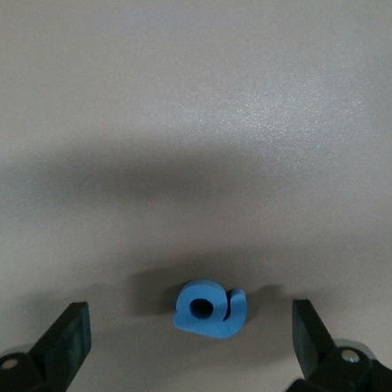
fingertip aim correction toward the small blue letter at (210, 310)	right by 9 mm, down by 3 mm
